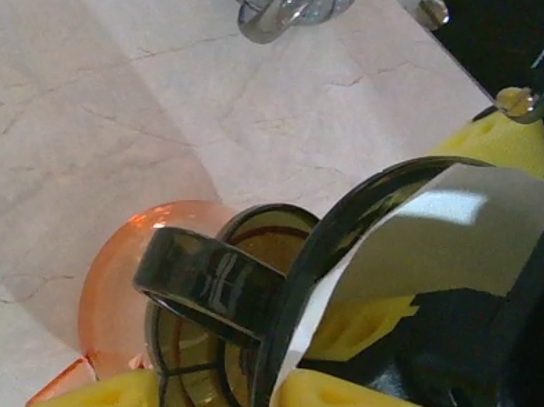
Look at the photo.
Q: Packing a shelf left to right in the order shown in the photo, does the white filter located at (443,240) go in before or after the dripper located at (209,275)? Answer in JSON.
A: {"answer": "after"}
Q: If you numbered the dripper located at (209,275) and the white filter located at (443,240) from right to left, which would get number 1: the white filter located at (443,240) or the dripper located at (209,275)? Answer in JSON.
A: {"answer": "the white filter"}
